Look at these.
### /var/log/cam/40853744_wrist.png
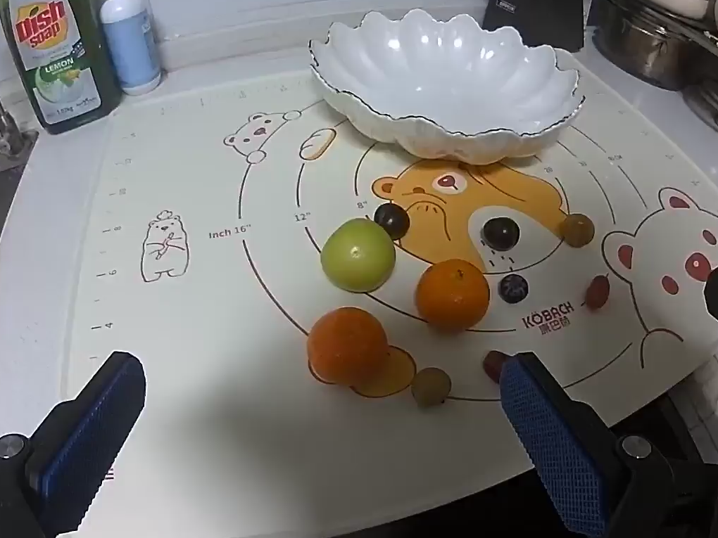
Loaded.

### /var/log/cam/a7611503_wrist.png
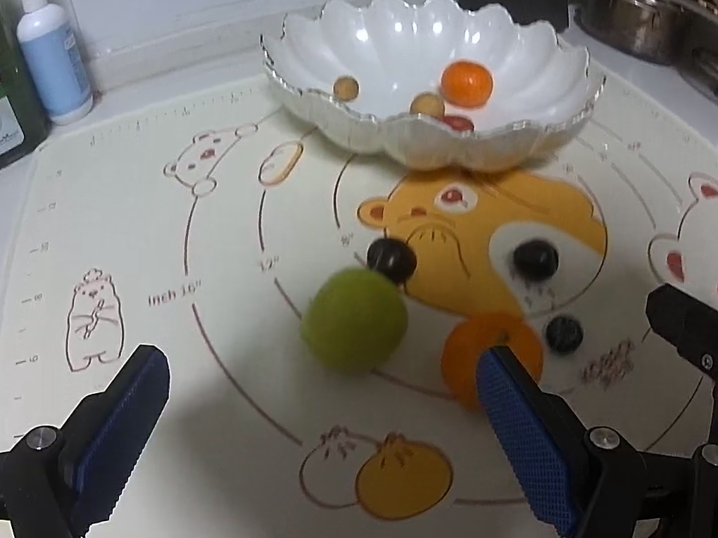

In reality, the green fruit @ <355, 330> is 43 millimeters wide.
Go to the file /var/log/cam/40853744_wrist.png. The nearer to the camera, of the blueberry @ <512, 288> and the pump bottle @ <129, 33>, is the blueberry.
